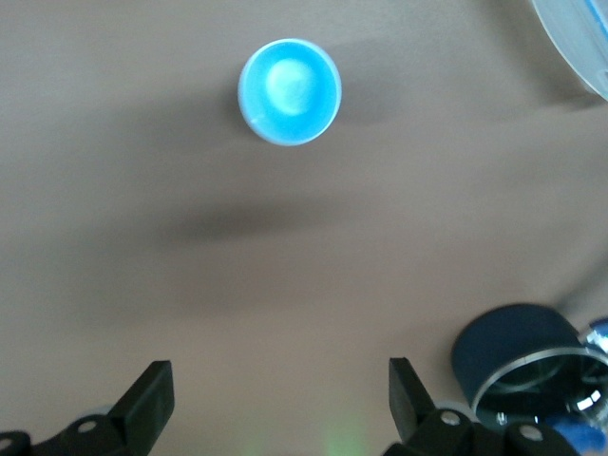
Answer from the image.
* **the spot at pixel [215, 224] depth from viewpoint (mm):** 416
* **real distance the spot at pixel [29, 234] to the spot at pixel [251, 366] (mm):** 318
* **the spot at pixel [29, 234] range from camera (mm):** 424
